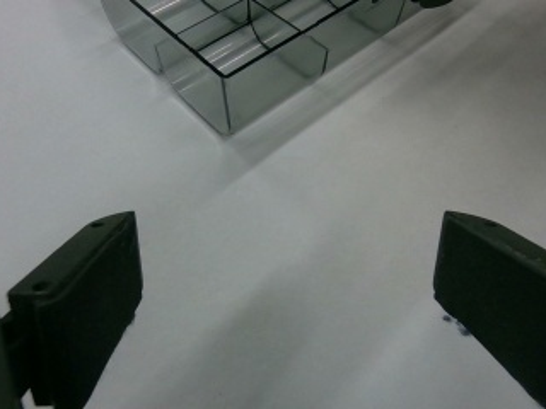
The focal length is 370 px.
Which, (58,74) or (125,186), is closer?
(125,186)

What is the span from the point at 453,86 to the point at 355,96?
0.182 ft

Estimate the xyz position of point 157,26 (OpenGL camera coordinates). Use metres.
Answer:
(-0.052, 0.081, -0.165)

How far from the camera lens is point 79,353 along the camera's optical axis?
6.7cm

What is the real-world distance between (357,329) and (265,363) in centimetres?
3.7

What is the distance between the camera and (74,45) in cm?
22.8

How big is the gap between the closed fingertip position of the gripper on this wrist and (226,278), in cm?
5.2

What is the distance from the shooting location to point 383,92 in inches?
8.10

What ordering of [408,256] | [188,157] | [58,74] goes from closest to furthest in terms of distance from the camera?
[408,256] → [188,157] → [58,74]

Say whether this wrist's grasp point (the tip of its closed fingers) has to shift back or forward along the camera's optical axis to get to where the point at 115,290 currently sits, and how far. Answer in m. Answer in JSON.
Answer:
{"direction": "back", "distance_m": 0.036}

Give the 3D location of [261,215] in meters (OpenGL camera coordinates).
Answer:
(-0.005, -0.005, -0.168)

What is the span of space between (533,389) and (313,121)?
0.487 feet

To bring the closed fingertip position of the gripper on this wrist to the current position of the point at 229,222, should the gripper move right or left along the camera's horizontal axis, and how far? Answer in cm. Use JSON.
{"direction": "left", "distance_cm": 2.5}

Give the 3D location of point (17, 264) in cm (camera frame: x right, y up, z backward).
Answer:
(-11.1, -2.6, -15.5)

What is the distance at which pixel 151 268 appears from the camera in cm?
15.5

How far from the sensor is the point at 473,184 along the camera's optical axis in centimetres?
17.6

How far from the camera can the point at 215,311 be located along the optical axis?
0.480 feet

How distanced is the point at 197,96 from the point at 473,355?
0.534 ft

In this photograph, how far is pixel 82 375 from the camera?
0.068m

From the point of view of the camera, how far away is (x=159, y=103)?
20.3 centimetres

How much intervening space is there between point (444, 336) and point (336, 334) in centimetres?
4.1

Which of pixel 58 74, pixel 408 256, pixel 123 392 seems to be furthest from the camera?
pixel 58 74

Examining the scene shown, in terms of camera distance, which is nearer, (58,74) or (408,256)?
(408,256)

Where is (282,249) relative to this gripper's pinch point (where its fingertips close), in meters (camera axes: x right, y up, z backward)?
(-0.001, -0.012, -0.046)

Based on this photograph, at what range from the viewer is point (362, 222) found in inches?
6.54

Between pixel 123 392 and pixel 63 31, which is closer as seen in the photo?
pixel 123 392

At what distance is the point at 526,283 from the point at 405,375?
7.9 cm
